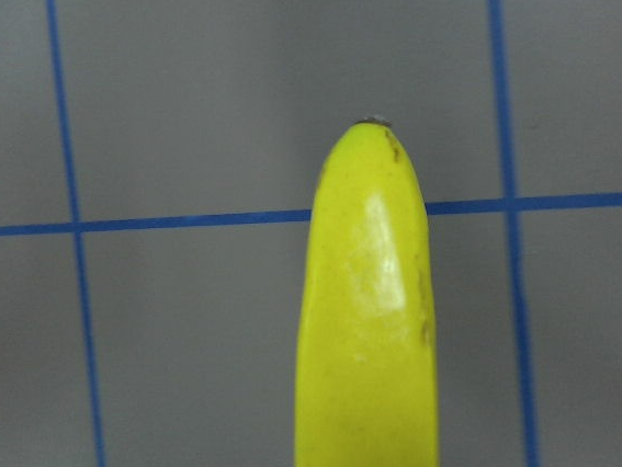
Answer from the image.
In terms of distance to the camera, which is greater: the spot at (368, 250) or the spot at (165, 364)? The spot at (165, 364)
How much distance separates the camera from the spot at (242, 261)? 443 mm
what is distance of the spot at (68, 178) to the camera 487 mm
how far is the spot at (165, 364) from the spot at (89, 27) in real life 320 mm
